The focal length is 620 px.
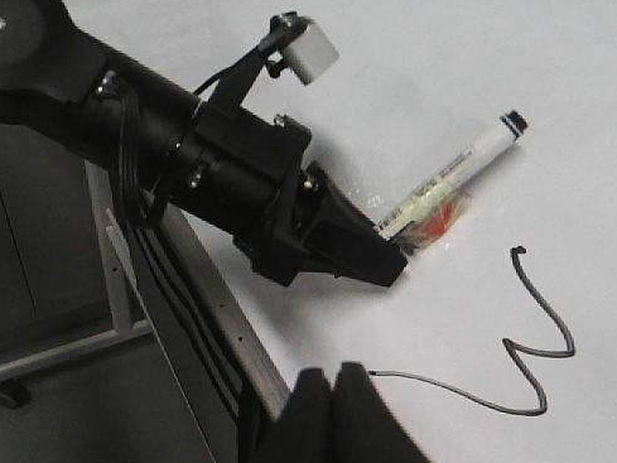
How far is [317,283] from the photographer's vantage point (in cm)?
40.4

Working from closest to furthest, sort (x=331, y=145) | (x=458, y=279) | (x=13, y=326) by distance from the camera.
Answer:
1. (x=458, y=279)
2. (x=331, y=145)
3. (x=13, y=326)

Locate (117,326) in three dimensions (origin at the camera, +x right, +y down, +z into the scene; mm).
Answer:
(-407, 203, 1344)

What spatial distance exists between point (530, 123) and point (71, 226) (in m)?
1.029

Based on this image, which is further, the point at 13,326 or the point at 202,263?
the point at 13,326

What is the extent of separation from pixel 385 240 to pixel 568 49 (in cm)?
14.7

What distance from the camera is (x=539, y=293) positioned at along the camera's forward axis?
31.3 cm

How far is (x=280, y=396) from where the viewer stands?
1.281 ft

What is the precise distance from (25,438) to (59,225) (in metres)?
0.498

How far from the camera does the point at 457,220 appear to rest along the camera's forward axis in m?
0.354

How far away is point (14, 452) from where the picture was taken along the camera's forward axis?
1332mm

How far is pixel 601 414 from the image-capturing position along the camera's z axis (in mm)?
280

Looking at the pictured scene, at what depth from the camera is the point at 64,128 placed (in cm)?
29.9

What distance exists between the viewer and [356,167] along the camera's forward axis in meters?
0.412

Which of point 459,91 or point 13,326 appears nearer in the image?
point 459,91

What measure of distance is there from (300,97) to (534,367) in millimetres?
261

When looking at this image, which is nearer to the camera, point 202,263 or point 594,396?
point 594,396

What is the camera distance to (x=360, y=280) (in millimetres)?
353

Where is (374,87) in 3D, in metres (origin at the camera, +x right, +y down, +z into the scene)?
(0.045, -0.098, 0.423)

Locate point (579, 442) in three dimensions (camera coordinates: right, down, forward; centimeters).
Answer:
(12.6, 9.8, 28.2)

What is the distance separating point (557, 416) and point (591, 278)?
69 millimetres

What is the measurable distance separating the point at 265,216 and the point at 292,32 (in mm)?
89

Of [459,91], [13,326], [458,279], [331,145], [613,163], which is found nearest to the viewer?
[613,163]
